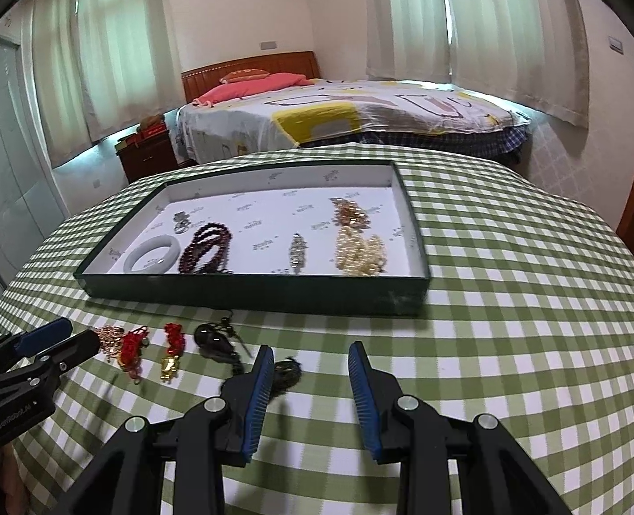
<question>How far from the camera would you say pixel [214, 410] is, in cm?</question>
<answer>6.8 centimetres</answer>
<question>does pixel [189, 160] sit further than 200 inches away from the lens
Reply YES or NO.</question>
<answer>NO</answer>
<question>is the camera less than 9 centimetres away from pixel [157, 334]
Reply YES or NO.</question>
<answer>NO</answer>
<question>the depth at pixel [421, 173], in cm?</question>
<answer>34.9 centimetres</answer>
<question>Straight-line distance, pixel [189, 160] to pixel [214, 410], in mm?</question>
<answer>2519 millimetres</answer>
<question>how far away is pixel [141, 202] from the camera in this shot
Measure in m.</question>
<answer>0.314 metres</answer>
